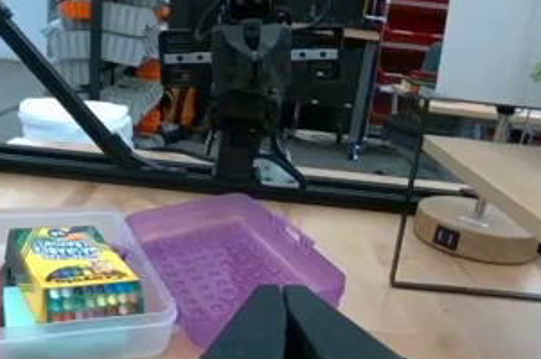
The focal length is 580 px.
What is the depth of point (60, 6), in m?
2.545
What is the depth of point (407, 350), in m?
0.443
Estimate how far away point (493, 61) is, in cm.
56.8
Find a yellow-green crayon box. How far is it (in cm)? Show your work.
Position in the image: (78, 282)
Edge pixels: (11, 277), (129, 267)
Span in the image = √((129 − 11)² + (277 − 267)²) = 118 px
Real span ≈ 8.8 cm
Distance = focal length × real span / span in the image = 580 × 8.8 / 118 = 43.3 cm
